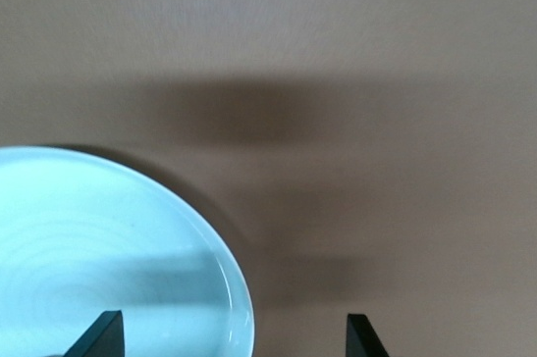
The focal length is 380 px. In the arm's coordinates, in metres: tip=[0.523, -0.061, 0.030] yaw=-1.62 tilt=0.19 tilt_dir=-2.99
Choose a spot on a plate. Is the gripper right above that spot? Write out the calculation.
Plate: at (63, 236)
Going straight down, the gripper lands at: (239, 287)
Gap right in the image ≈ -0.084 m
Gap up in the image ≈ 0.027 m
Image right, in the arm's axes = (cos(yaw), sin(yaw)) = (cos(-1.62), sin(-1.62)) = (-0.049, -0.999)
Image up, in the arm's axes = (-sin(yaw), cos(yaw)) = (0.999, -0.049)
Move = gap right · image right + gap up · image up = -0.084 · (-0.049, -0.999) + 0.027 · (0.999, -0.049) = (0.031, 0.083) m
New position = tip + move = (0.523, -0.061) + (0.031, 0.083) = (0.554, 0.022) m
Distance to move = √(0.031² + 0.083²) = 0.089 m
Lined up (within 0.02 m)? 0.089 ≥ 0.02, so no
